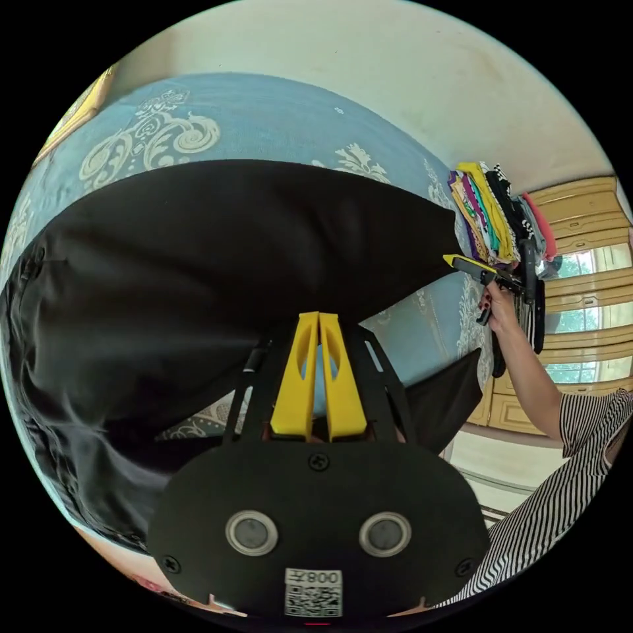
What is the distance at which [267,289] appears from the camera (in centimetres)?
28.7

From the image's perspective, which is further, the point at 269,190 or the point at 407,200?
the point at 407,200

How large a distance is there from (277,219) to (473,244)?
113.0 centimetres

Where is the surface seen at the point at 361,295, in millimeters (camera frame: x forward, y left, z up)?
(378, -87, 60)

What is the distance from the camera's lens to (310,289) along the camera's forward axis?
324mm

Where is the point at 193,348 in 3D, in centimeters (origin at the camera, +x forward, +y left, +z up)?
(22.9, 18.1, -3.6)

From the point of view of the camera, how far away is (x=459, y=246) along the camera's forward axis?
2.215ft

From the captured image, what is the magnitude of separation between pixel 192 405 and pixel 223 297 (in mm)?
170

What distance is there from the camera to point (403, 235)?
1.507 feet

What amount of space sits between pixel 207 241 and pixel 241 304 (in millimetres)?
115

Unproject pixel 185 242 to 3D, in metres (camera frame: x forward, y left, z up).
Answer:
(0.221, 0.202, 0.123)

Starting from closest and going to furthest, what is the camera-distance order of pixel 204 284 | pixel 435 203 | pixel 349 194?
pixel 204 284
pixel 349 194
pixel 435 203

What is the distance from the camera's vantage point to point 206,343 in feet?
0.786

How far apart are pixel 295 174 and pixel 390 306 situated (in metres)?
0.361

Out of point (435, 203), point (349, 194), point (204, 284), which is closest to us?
point (204, 284)

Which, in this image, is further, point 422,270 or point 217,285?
point 422,270

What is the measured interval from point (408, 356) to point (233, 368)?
0.408 metres

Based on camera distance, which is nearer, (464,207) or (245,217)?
(245,217)

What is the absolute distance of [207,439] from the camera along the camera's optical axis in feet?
0.727

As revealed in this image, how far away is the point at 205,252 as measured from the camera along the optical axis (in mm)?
238

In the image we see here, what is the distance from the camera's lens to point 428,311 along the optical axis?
0.501 m

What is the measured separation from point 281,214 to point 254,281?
5.31 inches

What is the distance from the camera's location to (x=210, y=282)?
243mm
